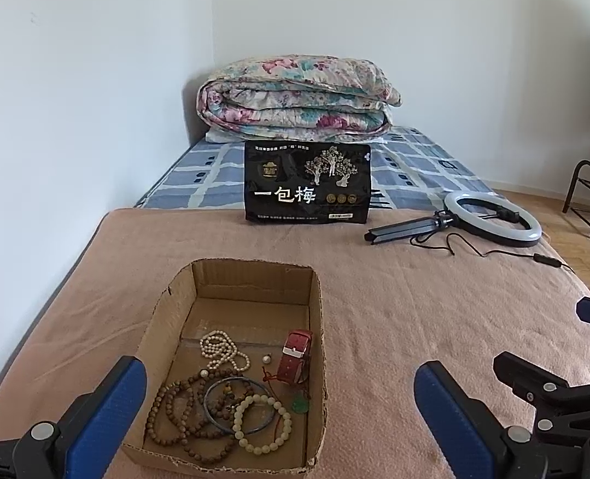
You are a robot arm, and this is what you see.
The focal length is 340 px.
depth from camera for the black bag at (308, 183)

24.3 inches

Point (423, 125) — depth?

65.3 inches

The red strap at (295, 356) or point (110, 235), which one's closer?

the red strap at (295, 356)

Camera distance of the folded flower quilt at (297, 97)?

45.3 inches

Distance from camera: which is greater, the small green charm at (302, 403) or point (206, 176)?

point (206, 176)

